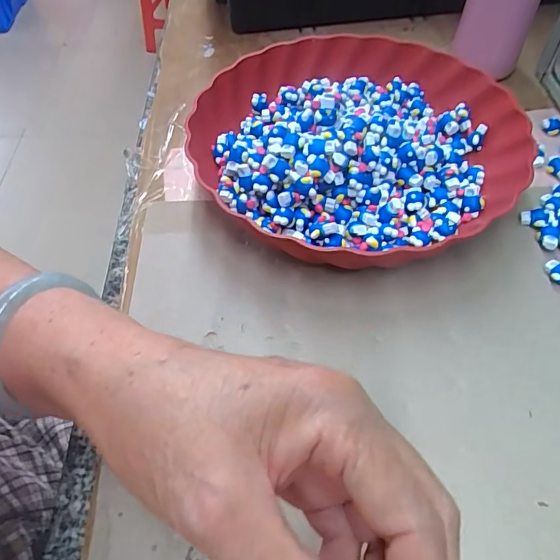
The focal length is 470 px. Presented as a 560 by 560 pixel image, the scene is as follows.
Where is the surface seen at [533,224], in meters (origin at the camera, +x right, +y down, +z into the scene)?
(0.185, -0.041, 0.342)

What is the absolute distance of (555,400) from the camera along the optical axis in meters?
0.269

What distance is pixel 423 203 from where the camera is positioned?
332 millimetres

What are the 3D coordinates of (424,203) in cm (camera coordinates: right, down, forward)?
(10.2, -5.4, 33.2)

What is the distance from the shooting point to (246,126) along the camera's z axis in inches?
14.99

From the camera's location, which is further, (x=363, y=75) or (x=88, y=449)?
(x=363, y=75)

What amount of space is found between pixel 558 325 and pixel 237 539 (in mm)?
260

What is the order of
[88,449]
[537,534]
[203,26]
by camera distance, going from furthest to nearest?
[203,26] → [88,449] → [537,534]

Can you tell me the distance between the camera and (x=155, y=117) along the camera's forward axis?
44.0 centimetres

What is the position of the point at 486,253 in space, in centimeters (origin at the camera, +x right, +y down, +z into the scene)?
(14.8, -1.9, 33.6)

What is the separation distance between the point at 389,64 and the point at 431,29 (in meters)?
0.189

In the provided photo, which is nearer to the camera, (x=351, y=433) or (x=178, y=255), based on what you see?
(x=351, y=433)

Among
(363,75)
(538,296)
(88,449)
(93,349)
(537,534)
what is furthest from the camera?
(363,75)

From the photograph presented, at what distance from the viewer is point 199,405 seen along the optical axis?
13.6 cm

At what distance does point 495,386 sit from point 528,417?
0.075 ft

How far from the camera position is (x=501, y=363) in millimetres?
285

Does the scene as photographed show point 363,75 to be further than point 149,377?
Yes

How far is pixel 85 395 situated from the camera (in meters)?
0.153

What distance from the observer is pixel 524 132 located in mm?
344

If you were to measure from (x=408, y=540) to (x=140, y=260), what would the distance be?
0.275m

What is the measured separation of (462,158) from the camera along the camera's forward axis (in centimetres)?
37.4

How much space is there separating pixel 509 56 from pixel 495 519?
0.432 m
